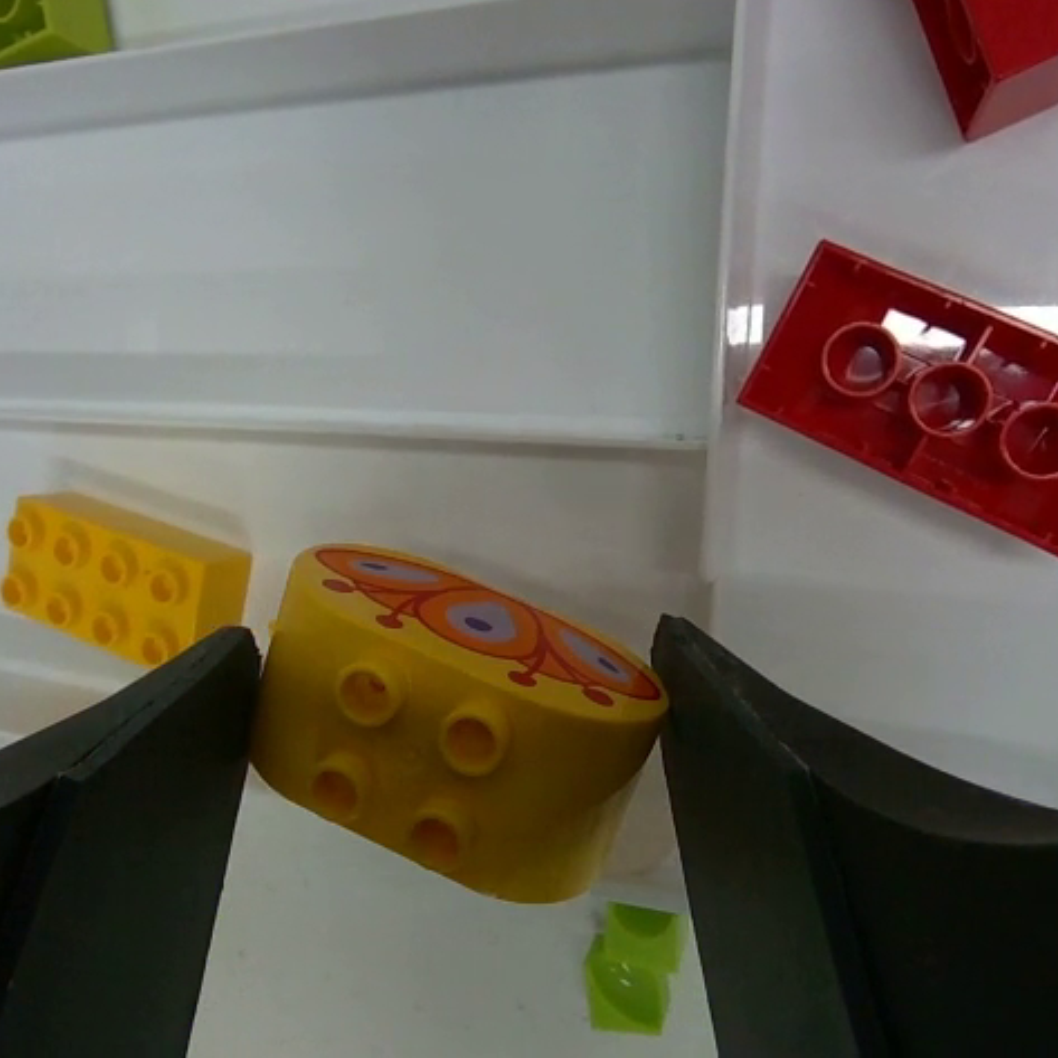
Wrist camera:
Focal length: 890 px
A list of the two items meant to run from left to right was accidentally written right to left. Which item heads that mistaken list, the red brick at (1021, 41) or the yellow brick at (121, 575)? The red brick
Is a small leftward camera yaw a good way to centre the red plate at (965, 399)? No
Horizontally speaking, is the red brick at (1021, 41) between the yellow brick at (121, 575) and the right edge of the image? Yes
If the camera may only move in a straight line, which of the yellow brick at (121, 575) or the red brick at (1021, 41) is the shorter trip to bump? The red brick
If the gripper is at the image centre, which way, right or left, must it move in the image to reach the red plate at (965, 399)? Right
